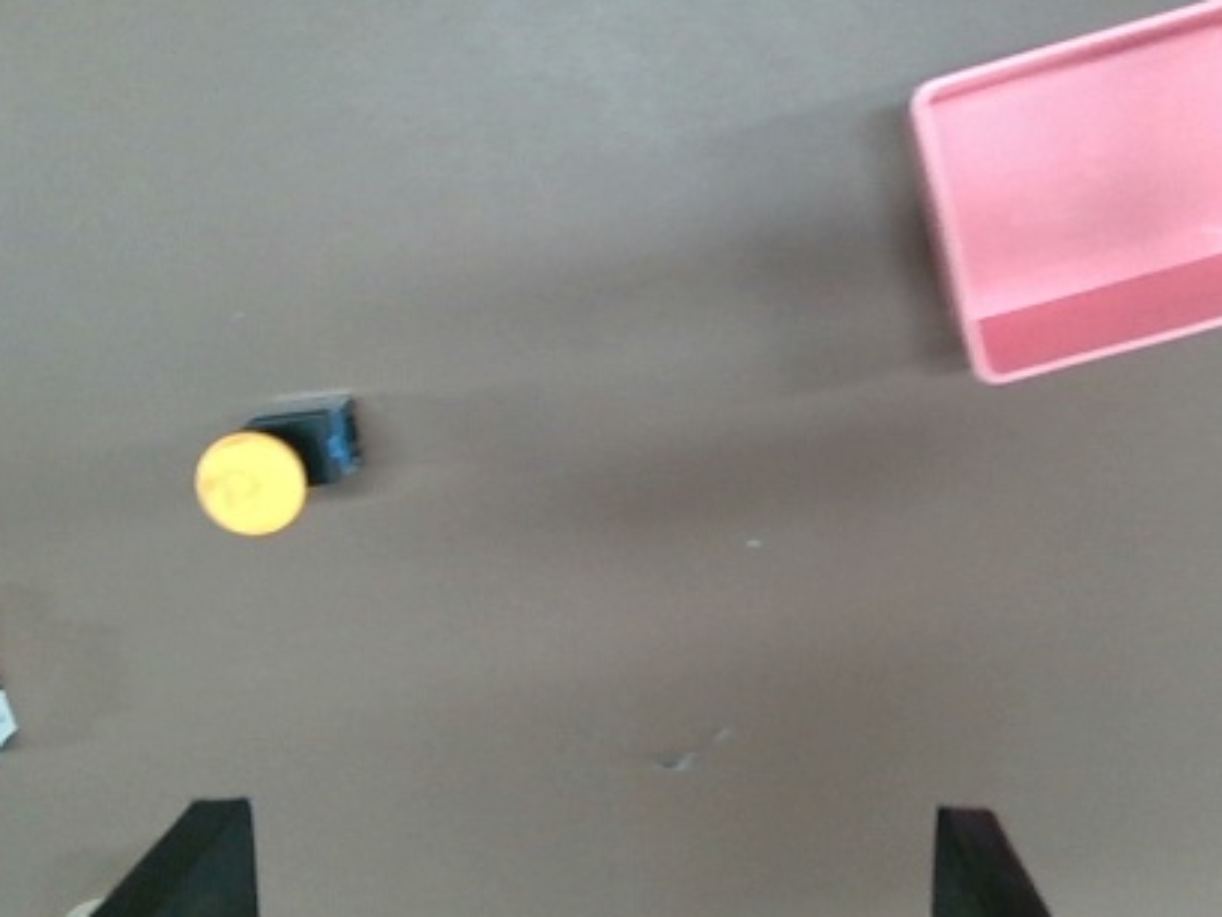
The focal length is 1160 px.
quick one: does the pink bin at (x=1148, y=180) move right or left to get to the matte yellow button?
left

Given a maximum jaw aperture of 0.072 meters, is the matte yellow button narrow enough to be grasped between the jaws? Reply YES or NO.
YES

Up or down in the image: which way must the matte yellow button move to reach the pink bin at (x=1148, y=180)?
up

